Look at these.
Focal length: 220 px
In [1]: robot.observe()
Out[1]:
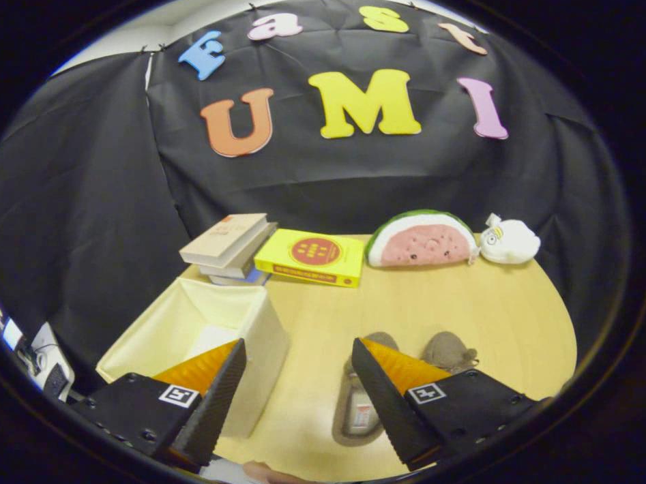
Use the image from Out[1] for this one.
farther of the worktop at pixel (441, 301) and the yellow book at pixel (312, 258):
yellow book
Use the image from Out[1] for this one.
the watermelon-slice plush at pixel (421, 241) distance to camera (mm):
511
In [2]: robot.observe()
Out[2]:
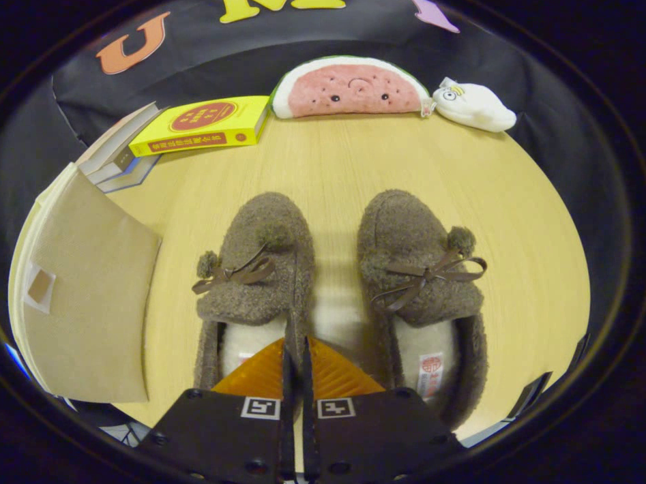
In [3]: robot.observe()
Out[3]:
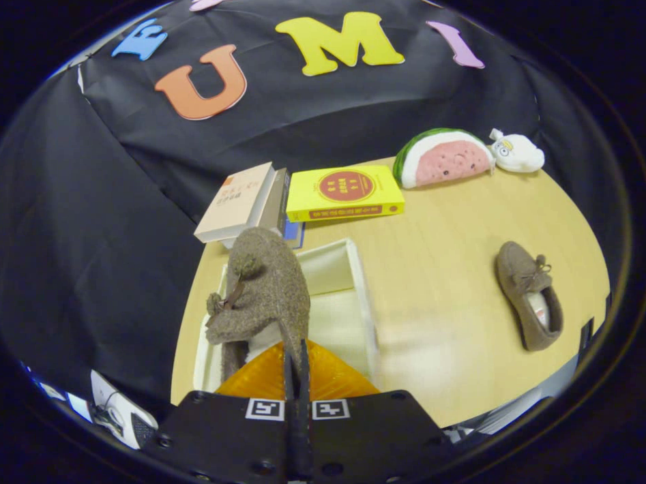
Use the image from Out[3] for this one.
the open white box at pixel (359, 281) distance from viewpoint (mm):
227
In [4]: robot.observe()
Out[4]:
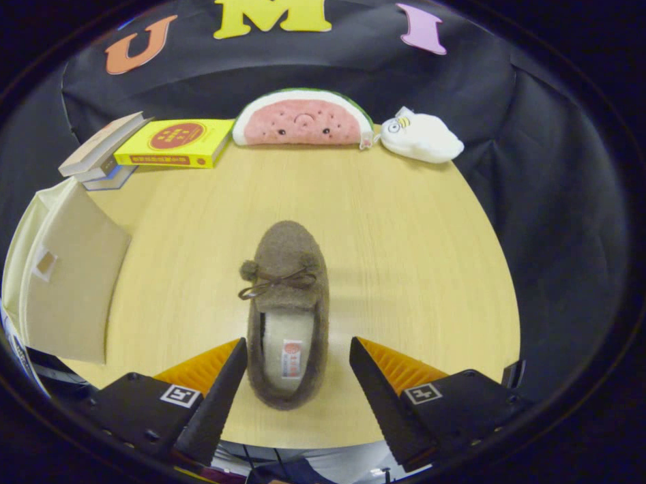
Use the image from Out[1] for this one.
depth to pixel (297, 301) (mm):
476
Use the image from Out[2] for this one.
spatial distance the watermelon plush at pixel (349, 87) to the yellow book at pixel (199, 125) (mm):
279
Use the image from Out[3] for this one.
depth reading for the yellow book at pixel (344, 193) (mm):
510
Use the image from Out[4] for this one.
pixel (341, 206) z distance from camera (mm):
365
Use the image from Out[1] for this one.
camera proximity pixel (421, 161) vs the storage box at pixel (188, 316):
storage box at pixel (188, 316)
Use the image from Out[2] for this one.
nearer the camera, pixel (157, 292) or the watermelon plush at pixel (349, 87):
pixel (157, 292)
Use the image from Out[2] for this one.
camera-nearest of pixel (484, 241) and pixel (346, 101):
pixel (484, 241)
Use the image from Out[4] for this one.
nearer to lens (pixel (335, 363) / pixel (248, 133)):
pixel (335, 363)
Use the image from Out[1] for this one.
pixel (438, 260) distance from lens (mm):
520
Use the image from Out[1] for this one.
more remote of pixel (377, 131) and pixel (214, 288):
pixel (377, 131)
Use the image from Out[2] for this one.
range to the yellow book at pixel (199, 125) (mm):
295
